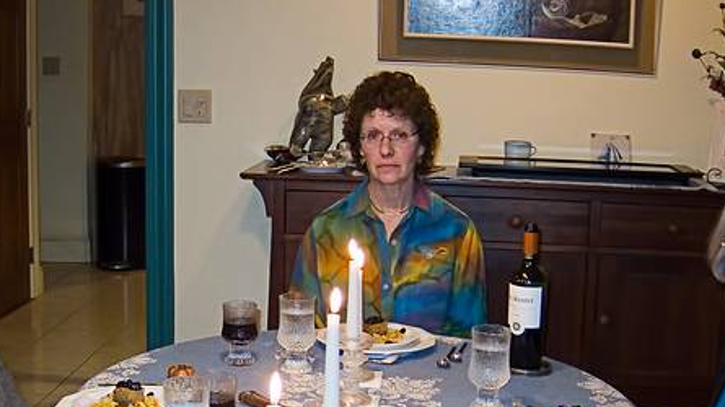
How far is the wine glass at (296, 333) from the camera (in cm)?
254.1
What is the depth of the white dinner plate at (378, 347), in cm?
275.8
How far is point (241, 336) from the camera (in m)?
2.727
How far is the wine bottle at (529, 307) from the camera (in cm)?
255.7
